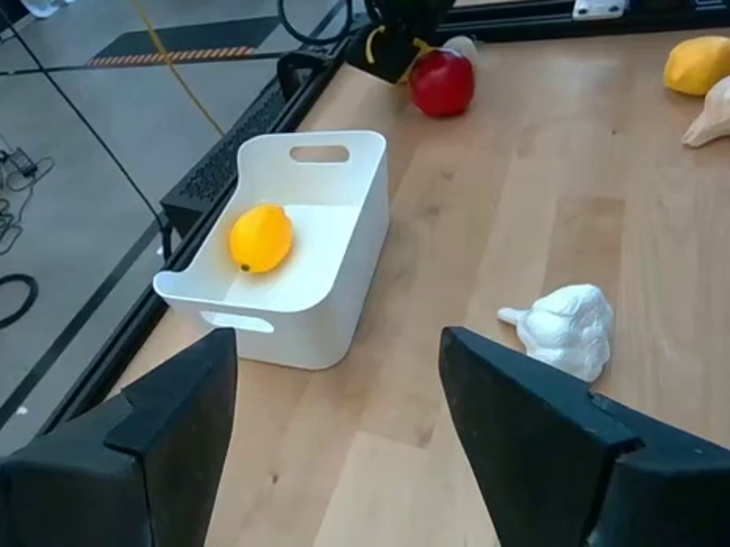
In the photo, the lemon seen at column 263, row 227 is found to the left of the gripper.
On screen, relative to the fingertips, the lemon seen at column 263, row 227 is higher.
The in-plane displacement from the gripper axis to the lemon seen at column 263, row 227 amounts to 3.7 centimeters left and 5.8 centimeters down.
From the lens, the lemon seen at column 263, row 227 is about 43.3 centimeters away.
